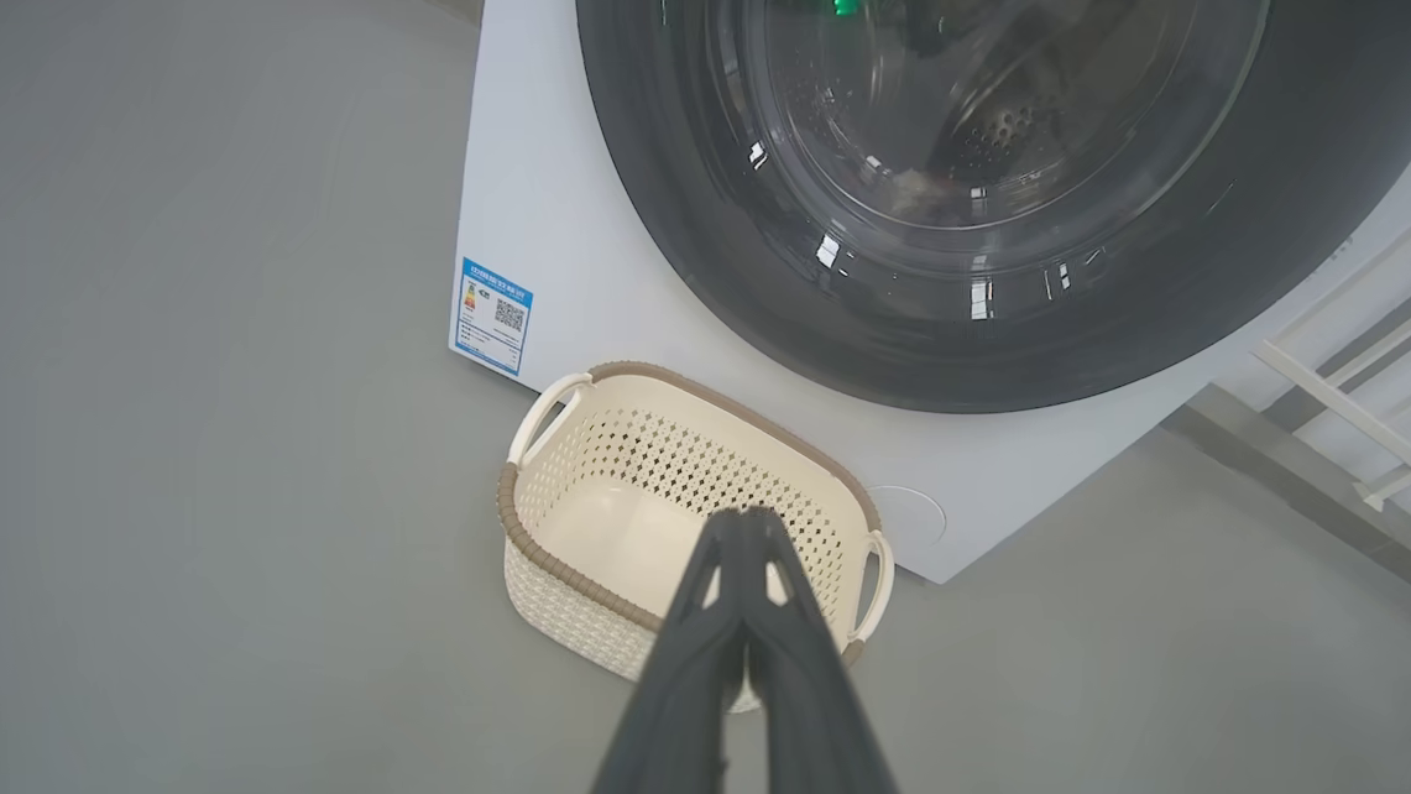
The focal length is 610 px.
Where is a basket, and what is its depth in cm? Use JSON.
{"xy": [654, 454], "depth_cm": 55.4}
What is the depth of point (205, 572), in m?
0.385
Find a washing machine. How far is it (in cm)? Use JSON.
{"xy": [945, 209], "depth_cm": 42.1}
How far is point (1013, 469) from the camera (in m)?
0.527
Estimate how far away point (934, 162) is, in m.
0.408
